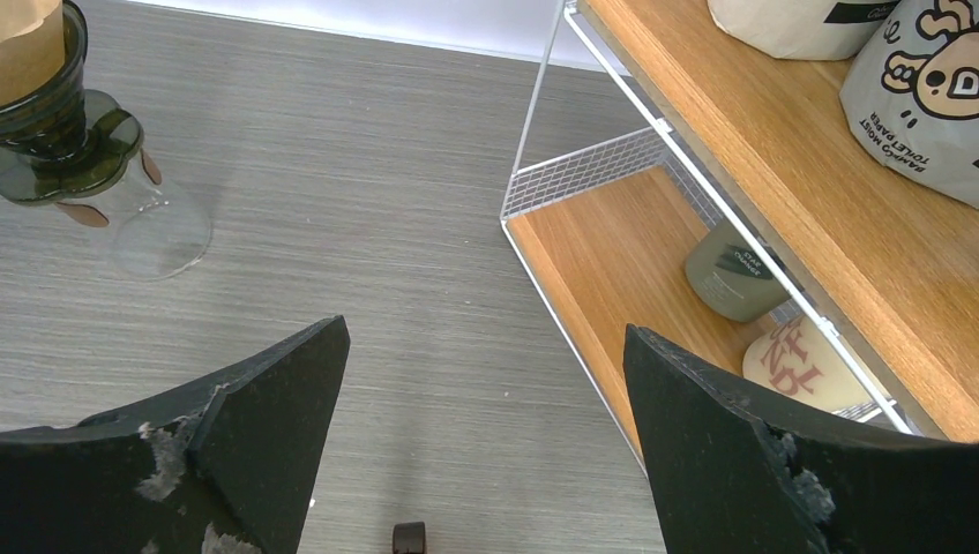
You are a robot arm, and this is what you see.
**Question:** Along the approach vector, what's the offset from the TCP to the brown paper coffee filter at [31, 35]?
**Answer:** Roughly 17.3 centimetres ahead of the tips.

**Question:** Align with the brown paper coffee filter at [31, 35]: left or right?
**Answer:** Should be left.

